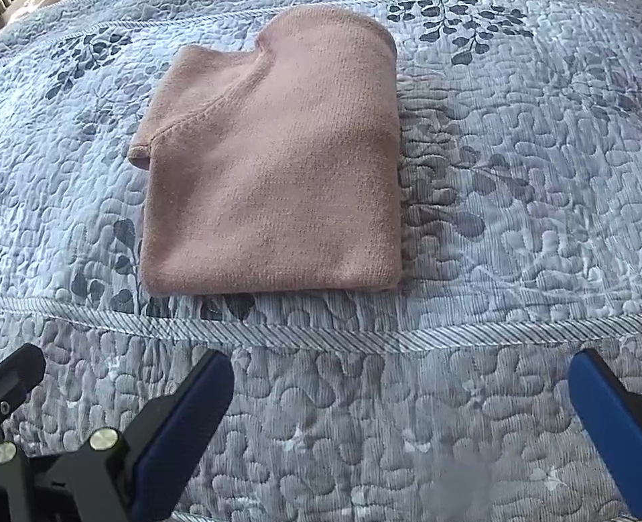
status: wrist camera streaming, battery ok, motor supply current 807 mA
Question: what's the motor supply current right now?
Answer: 807 mA

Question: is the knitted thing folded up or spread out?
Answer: it's folded up into a neat, roughly square shape.

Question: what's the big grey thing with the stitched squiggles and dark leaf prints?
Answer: it's a quilt or quilted bedspread.

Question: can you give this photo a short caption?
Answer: a folded pink knit garment lies on a grey leaf-patterned quilt in front of a gripper.

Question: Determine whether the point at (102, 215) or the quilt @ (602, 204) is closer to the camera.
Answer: quilt @ (602, 204)

